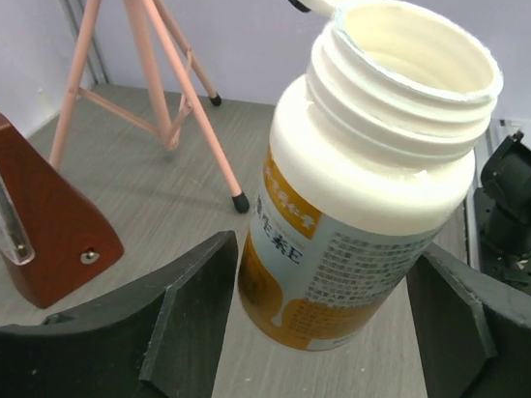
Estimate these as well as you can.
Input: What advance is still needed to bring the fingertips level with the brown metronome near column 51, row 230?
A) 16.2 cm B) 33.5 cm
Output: A) 16.2 cm
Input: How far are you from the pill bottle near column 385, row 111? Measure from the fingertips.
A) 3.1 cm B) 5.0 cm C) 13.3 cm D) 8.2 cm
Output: D) 8.2 cm
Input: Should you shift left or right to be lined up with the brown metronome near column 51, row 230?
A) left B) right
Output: A) left
